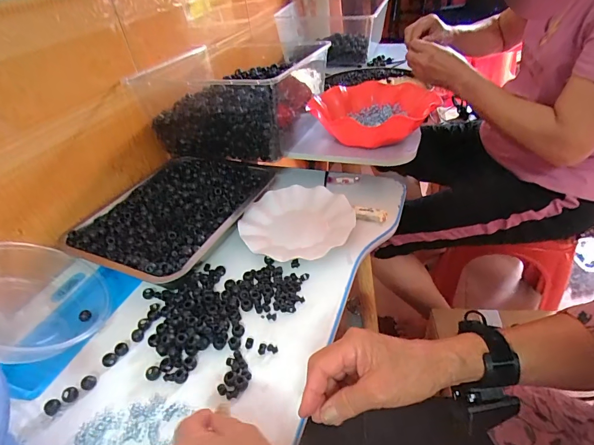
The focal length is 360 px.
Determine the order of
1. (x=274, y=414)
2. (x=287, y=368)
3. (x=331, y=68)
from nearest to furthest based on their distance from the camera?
(x=274, y=414), (x=287, y=368), (x=331, y=68)

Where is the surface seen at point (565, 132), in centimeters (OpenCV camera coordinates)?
(44.4, -14.9, 59.5)

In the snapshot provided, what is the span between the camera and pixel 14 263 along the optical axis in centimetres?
49.6

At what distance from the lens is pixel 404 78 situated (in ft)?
3.17

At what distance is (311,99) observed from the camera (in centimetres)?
69.1

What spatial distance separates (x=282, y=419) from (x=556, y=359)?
264 millimetres

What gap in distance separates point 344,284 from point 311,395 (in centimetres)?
18.7

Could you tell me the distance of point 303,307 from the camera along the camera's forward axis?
0.47m

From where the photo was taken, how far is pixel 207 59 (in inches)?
33.03

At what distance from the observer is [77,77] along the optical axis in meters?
0.55

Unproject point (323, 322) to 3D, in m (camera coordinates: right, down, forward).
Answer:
(0.034, 0.126, 0.452)

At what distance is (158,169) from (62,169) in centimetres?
18.1

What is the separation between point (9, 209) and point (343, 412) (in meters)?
0.50

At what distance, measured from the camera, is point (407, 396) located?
0.30 metres

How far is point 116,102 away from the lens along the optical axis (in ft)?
2.07

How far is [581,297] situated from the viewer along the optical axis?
1.16m

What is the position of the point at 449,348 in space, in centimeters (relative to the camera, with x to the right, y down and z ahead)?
(13.6, 11.3, 32.1)

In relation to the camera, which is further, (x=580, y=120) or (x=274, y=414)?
(x=580, y=120)

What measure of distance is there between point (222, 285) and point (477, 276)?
110.0 centimetres

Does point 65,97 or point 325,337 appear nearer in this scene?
point 325,337

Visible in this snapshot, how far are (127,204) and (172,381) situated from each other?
1.078 ft

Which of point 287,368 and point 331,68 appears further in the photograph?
point 331,68

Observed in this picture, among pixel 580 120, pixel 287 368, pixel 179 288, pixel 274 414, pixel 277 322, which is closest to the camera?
pixel 274 414
